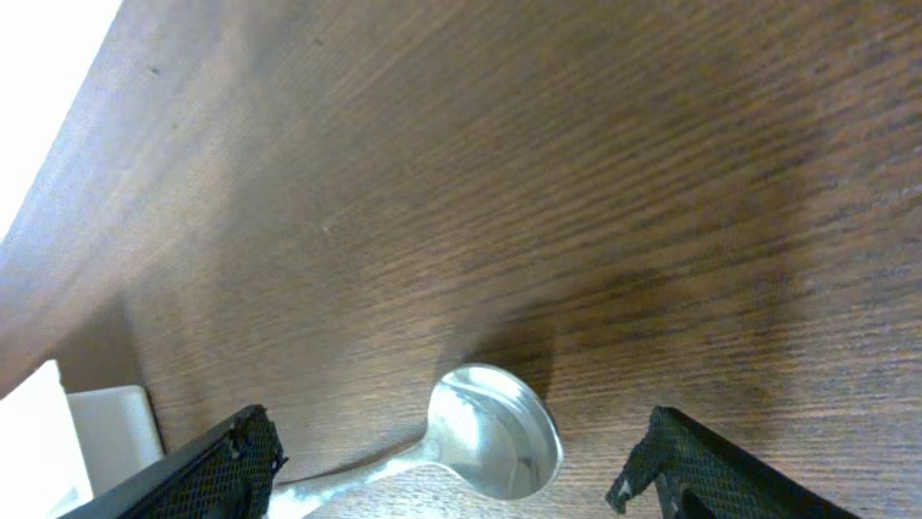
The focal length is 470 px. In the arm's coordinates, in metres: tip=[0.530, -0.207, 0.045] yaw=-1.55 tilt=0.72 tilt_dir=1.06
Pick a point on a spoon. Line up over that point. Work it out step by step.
Spoon: pixel (491, 438)
Going straight down, the gripper lands at: (554, 372)
Error right in the picture ≈ -0.013 m
Error up in the picture ≈ -0.020 m
Picture right, in the arm's axes = (cos(yaw), sin(yaw)) = (cos(-1.55), sin(-1.55)) = (0.021, -1.000)
Picture up, in the arm's axes = (-sin(yaw), cos(yaw)) = (1.000, 0.021)
Move = error right × picture right + error up × picture up = -0.013 × (0.021, -1.000) + (-0.020) × (1.000, 0.021) = (-0.020, 0.013) m
Goal = tip + move = (0.530, -0.207) + (-0.020, 0.013) = (0.510, -0.194) m
Distance to move = √((-0.020)² + 0.013²) = 0.024 m
Lined up to begin with (within 0.02 m)? 0.024 ≥ 0.02, so no
